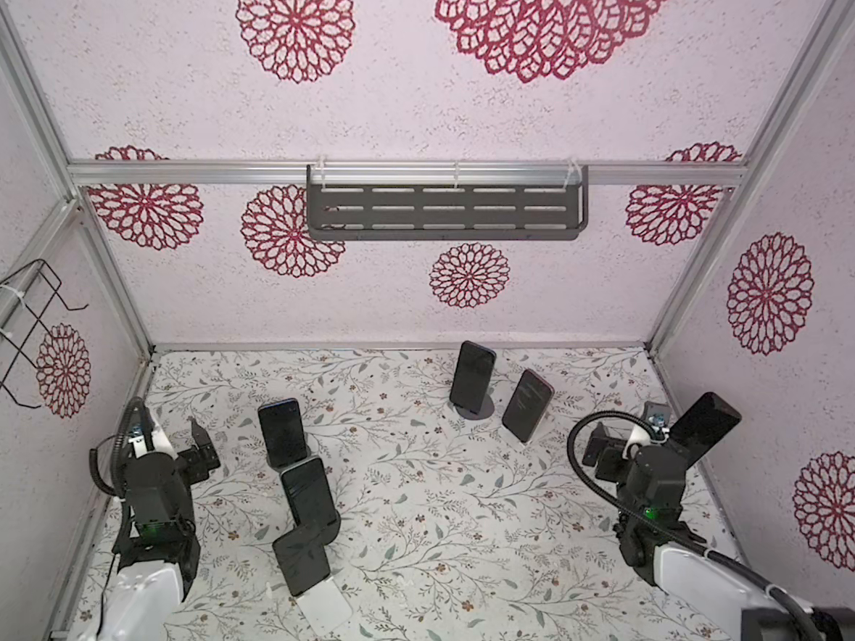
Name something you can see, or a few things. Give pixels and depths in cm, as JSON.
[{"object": "phone on purple stand", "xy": [281, 436], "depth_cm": 94.6}, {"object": "phone on rear right stand", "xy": [532, 393], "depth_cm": 98.5}, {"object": "phone on dark stand", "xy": [310, 477], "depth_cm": 83.4}, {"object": "phone on white stand", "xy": [304, 560], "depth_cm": 94.9}, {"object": "rear grey round stand", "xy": [486, 408], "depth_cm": 114.9}, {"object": "dark grey round stand", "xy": [325, 525], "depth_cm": 91.8}]
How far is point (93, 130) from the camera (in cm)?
90.4
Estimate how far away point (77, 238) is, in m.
1.026
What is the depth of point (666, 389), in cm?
123.4
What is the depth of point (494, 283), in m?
1.164
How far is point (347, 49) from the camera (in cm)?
81.7
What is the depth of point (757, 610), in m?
0.478
